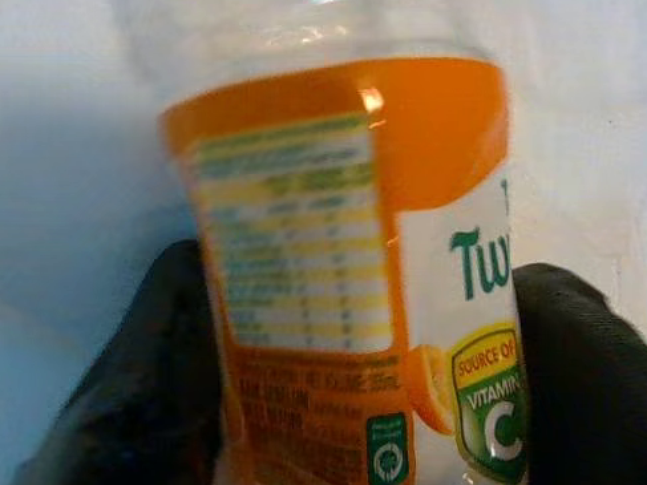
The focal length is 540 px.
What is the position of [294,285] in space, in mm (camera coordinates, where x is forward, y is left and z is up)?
(63, 3, -5)

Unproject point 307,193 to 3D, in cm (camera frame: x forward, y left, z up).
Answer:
(6.1, 0.2, 0.6)

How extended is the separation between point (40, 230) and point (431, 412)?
0.064m

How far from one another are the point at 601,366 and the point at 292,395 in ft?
0.125

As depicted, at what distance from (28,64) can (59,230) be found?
0.026 m

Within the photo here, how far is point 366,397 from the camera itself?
0.205 feet

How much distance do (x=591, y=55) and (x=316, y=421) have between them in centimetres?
12.1

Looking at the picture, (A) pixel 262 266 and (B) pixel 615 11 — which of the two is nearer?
(A) pixel 262 266

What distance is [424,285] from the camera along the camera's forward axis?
6.4cm

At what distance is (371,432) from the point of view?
0.207ft

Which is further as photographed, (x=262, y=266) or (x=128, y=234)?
(x=128, y=234)

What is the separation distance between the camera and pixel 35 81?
83 millimetres

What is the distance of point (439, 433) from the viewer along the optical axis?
0.214 feet

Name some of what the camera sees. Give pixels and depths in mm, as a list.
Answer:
- orange label (338, 265): 61 mm

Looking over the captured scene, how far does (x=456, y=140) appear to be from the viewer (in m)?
0.065

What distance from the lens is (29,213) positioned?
83 mm

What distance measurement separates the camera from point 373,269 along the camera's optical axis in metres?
0.061
